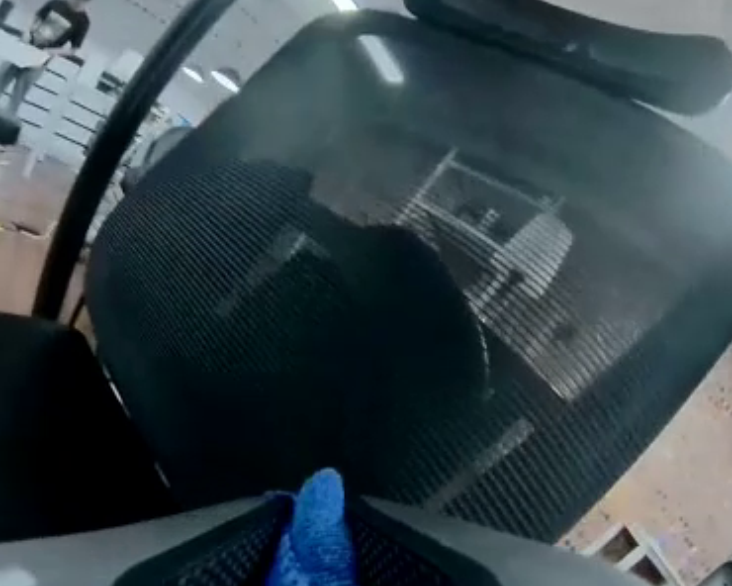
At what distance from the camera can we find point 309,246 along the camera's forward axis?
20.5cm

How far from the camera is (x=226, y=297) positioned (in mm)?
201

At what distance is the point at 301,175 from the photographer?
230 mm

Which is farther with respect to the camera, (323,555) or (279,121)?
(279,121)

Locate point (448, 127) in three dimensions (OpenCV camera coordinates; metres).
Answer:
(0.067, -0.132, 0.231)

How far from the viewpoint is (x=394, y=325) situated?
17.6 cm

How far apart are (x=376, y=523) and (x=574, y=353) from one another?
14.4 centimetres

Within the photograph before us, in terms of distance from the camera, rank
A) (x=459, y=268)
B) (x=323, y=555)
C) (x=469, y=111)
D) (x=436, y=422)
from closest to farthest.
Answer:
(x=323, y=555) → (x=436, y=422) → (x=459, y=268) → (x=469, y=111)

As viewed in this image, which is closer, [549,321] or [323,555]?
[323,555]

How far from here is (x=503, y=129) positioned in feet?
0.736

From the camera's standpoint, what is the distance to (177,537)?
49mm

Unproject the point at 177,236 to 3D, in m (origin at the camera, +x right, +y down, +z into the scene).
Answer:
(-0.158, -0.054, 0.226)

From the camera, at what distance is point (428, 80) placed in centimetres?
25.7

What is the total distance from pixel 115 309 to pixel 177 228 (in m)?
0.098

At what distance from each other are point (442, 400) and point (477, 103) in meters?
0.239

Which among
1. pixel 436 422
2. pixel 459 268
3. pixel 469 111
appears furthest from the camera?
pixel 469 111

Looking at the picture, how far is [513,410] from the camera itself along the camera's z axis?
147mm

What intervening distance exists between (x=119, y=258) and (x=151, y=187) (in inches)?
3.08

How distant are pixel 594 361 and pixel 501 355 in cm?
5.5

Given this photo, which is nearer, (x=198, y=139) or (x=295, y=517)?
(x=295, y=517)

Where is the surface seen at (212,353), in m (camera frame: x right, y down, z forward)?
(-0.108, 0.040, 0.189)

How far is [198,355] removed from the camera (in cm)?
19.1

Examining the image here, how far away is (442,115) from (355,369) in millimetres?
213
